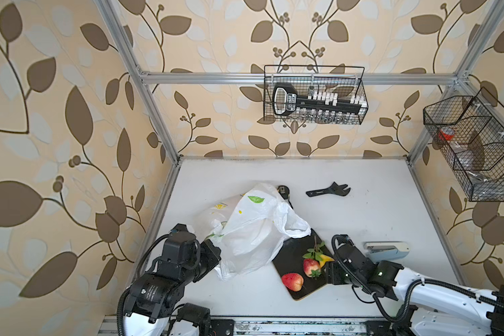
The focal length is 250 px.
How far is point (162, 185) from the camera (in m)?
1.194
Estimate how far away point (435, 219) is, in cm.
106.5
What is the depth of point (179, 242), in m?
0.503
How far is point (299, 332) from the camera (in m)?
0.761
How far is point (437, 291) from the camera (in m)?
0.506
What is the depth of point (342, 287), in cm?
83.2
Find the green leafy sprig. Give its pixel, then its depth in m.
(316, 252), 0.858 m
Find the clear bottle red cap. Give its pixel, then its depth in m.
(475, 177), 0.731 m
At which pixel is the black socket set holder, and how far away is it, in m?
(286, 99), 0.855 m
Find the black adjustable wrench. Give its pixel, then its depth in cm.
(342, 190), 109.5 cm
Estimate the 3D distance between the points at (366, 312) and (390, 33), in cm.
92.2
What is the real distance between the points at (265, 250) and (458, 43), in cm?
97.9
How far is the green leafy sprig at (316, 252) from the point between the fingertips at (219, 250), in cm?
33.3
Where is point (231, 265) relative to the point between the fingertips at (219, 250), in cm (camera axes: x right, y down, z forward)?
2.4, 6.0, 5.4
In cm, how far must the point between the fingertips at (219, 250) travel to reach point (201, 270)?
13.6
